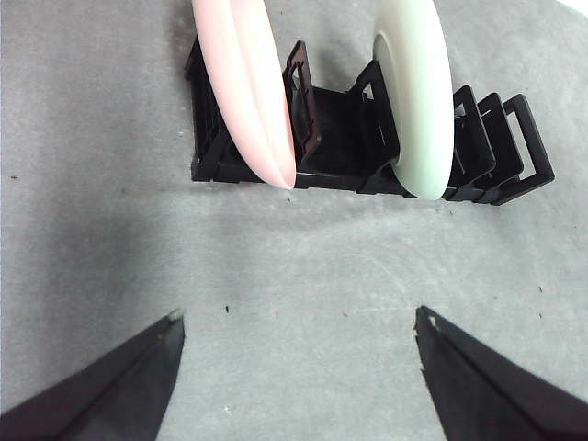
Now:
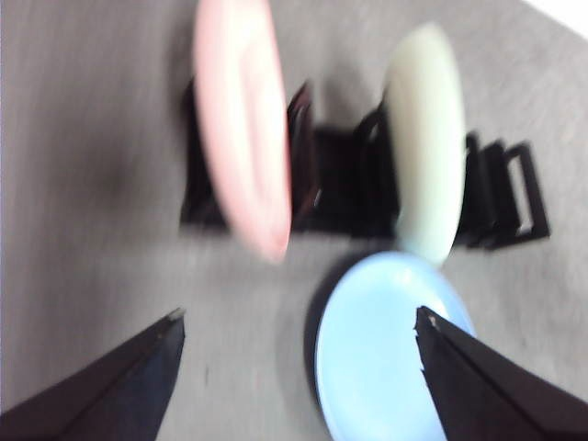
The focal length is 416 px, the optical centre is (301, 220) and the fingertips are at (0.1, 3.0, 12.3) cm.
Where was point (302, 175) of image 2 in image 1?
[303, 129]
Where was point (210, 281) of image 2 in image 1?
[226, 229]
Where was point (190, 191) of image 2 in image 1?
[200, 143]
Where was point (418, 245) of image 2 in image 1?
[417, 184]
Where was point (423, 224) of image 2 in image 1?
[419, 161]
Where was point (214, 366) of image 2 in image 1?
[234, 305]
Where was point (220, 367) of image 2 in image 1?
[239, 304]
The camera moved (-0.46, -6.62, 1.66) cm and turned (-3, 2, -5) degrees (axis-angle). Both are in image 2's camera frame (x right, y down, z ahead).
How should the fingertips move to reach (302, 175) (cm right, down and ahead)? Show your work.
Match in image 1: (303, 129)
Lens distortion: small
Without the rotation = (303, 129) rotated by (3, -2, 5) degrees = (297, 106)
Parallax in y = 106 - 175 = -69 px
Pixels from centre = 106 - 220 = -114 px
Depth = (focal length * move down - pixels from centre * move ahead) / parallax = (416 * (-6.62) - (-114) * 1.66) / (-69) = (-2753.92 - (-189.24)) / (-69) = -2564.68 / (-69) = 37.2 cm
Right of the camera = (x - centre x) * depth / focal length = (302 - 301) * 37.2 / 416 = 0.1 cm
Down from the camera = (y - centre y) * depth / focal length = (175 - 220) * 37.2 / 416 = -4.0 cm
From the fingertips = (right, down, depth) - fingertips = (0.1, -4.0, 37.2) - (0.1, 3.0, 12.3) = (0.0, -7.0, 24.9) cm
Is that point where the fingertips would close? no
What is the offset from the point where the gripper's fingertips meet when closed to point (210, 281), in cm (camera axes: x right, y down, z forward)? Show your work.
Match in image 1: (226, 229)
Lens distortion: small
Without the rotation = (226, 229) rotated by (3, -2, 5) degrees = (211, 200)
Parallax in y = 200 - 281 = -81 px
Pixels from centre = 200 - 220 = -20 px
Depth = (focal length * move down - pixels from centre * move ahead) / parallax = (416 * (-6.62) - (-20) * 1.66) / (-81) = (-2753.92 - (-33.2)) / (-81) = -2720.72 / (-81) = 33.6 cm
Right of the camera = (x - centre x) * depth / focal length = (210 - 301) * 33.6 / 416 = -7.3 cm
Down from the camera = (y - centre y) * depth / focal length = (281 - 220) * 33.6 / 416 = 4.9 cm
From the fingertips = (right, down, depth) - fingertips = (-7.3, 4.9, 33.6) - (0.1, 3.0, 12.3) = (-7.4, 1.9, 21.3) cm
Is that point where the fingertips would close? no
